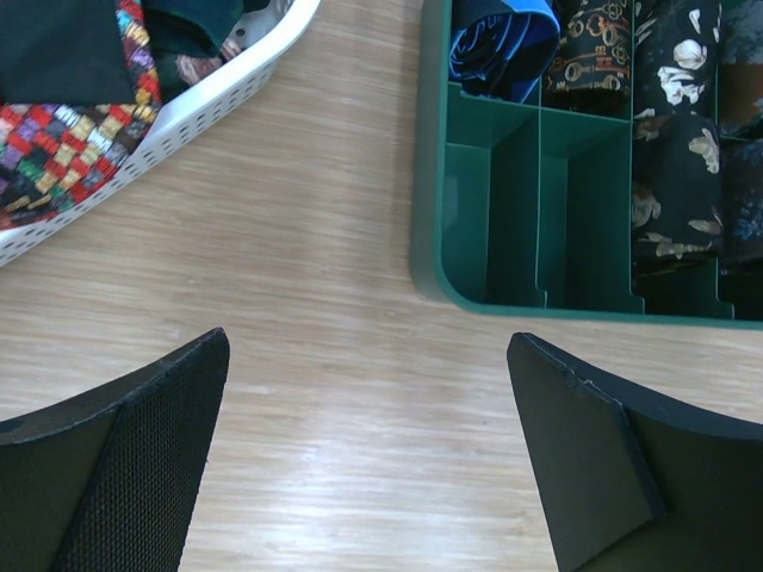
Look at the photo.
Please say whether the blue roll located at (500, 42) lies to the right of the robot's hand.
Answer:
yep
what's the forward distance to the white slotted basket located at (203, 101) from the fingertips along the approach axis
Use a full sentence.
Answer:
The forward distance from the fingertips along the approach axis to the white slotted basket located at (203, 101) is 11 cm.
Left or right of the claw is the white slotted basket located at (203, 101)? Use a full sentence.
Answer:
To center on the white slotted basket located at (203, 101), the arm must translate left.
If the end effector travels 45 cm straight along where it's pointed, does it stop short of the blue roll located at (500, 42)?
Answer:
nope
